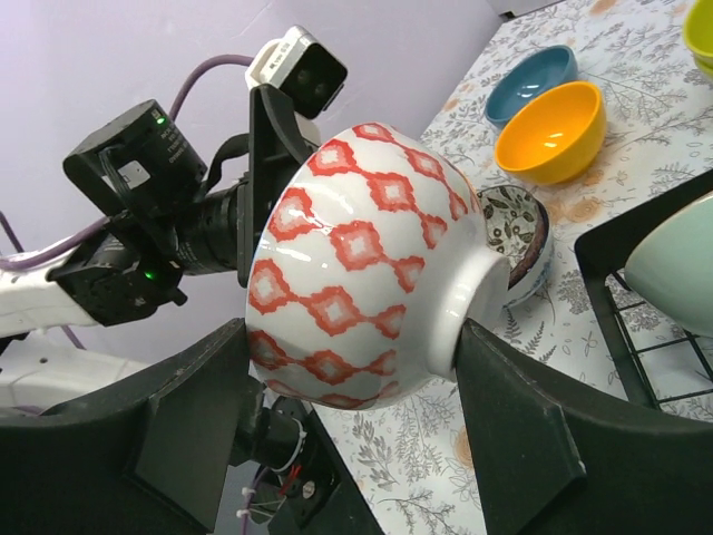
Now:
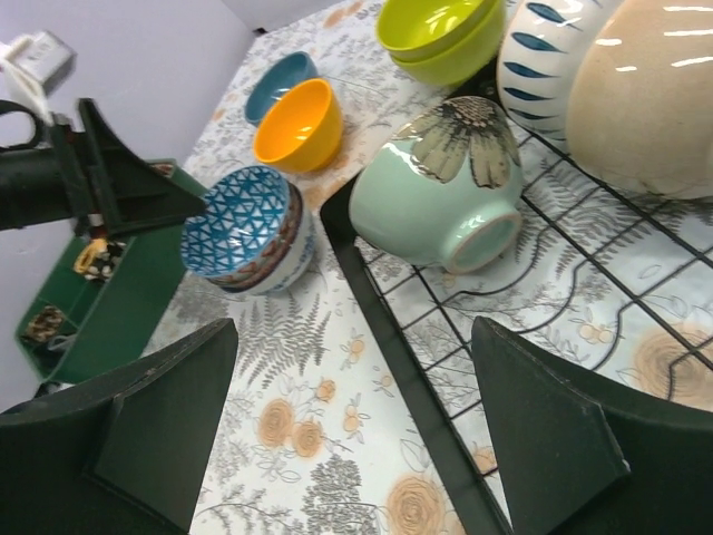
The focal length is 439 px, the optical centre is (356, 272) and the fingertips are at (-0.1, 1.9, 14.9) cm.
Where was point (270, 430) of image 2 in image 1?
[468, 449]
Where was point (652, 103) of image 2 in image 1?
out of view
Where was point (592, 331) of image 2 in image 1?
out of view
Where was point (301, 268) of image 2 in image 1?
[531, 292]
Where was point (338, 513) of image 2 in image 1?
out of view
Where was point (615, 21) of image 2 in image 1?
out of view
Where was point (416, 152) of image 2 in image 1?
out of view
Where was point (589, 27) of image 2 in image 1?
out of view
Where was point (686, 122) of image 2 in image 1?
out of view
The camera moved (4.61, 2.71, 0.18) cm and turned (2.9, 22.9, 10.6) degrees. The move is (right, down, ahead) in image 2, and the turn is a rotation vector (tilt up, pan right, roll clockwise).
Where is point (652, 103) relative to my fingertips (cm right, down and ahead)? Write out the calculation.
Match in image 1: out of view, so can't triangulate
Depth ≈ 18.5 cm
Right of the camera ≈ 12.7 cm
Down from the camera ≈ -7.2 cm
From the fingertips = (right, down, depth) − fingertips = (12.7, -7.2, 18.5) − (-0.1, 1.9, 14.9) = (12.8, -9.1, 3.6) cm
Would closing now pinch that exact spot? no
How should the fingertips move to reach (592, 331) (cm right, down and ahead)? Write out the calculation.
Match in image 1: out of view, so can't triangulate
Depth ≈ 25.7 cm
Right of the camera = (x − centre x) × depth ÷ focal length = (592 − 356) × 25.7 ÷ 439 = 13.8 cm
Down from the camera = (y − centre y) × depth ÷ focal length = (331 − 272) × 25.7 ÷ 439 = 3.5 cm
From the fingertips = (right, down, depth) − fingertips = (13.8, 3.5, 25.7) − (-0.1, 1.9, 14.9) = (13.9, 1.6, 10.8) cm
Would closing now pinch that exact spot? no
